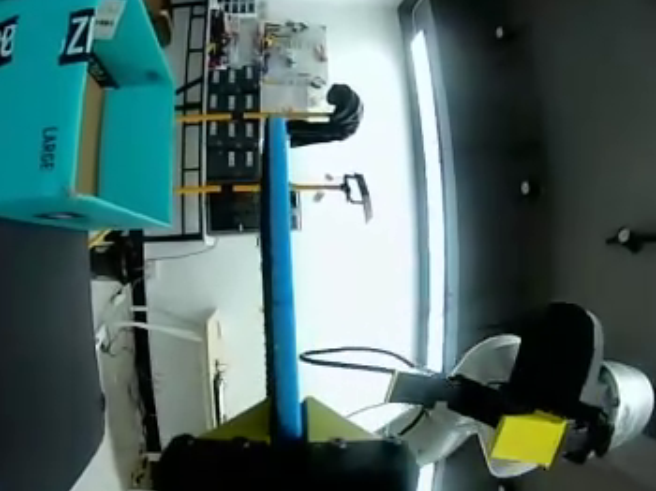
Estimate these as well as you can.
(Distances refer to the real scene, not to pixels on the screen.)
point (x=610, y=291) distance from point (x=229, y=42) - 3.49 metres.
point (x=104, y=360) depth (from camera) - 2.25 metres.
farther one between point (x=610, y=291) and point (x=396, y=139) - Point (x=396, y=139).
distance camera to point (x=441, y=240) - 3.11 metres.
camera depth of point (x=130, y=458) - 2.42 metres.
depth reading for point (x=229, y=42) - 2.86 metres.
